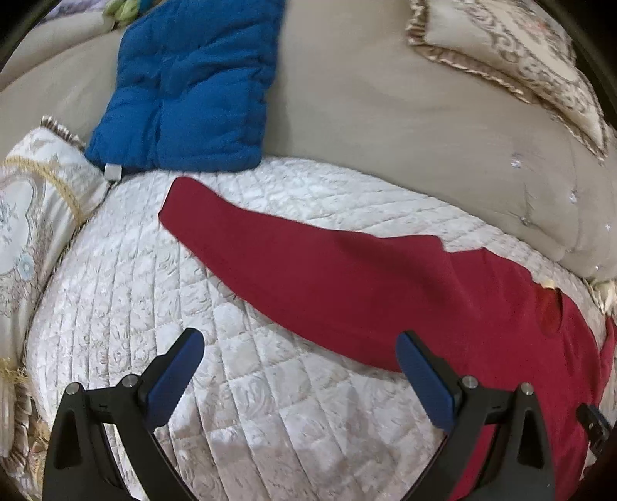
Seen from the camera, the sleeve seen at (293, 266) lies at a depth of 0.23m.
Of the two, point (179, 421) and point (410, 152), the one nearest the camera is point (179, 421).
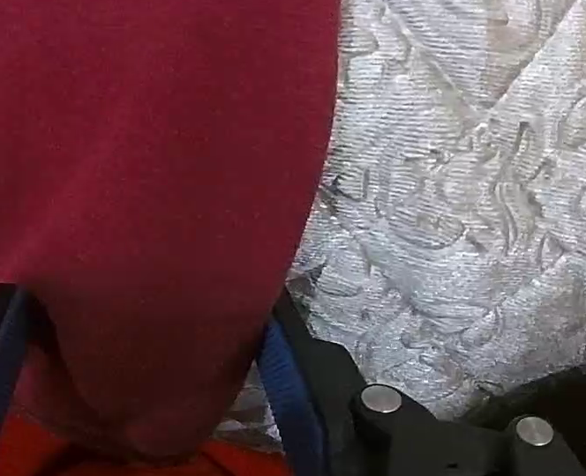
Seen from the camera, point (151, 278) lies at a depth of 0.11m.
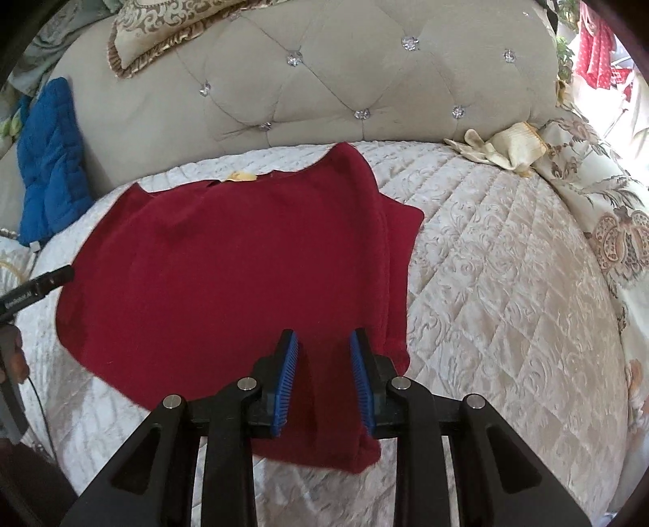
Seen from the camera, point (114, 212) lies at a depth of 0.24m.
